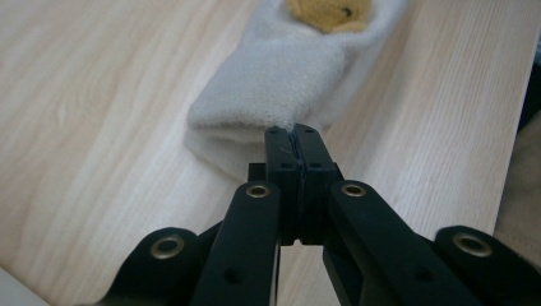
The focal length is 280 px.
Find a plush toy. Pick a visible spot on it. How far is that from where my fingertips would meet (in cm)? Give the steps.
Where the fingertips would meet: pixel (295, 168), depth ≈ 11.2 cm
Plush toy: pixel (334, 15), depth ≈ 16.5 cm
Ahead = object depth − fingertip depth = 16.5 − 11.2 = 5.3 cm
Right of the fingertips ≈ 2.9 cm
Down from the fingertips ≈ -8.9 cm
Distance = √(ahead² + right² + down²) = √(5.3² + 2.9² + (-8.9)²) = 10.8 cm
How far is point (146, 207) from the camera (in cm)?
16.4
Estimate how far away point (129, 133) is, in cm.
18.3
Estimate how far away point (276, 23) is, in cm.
17.3
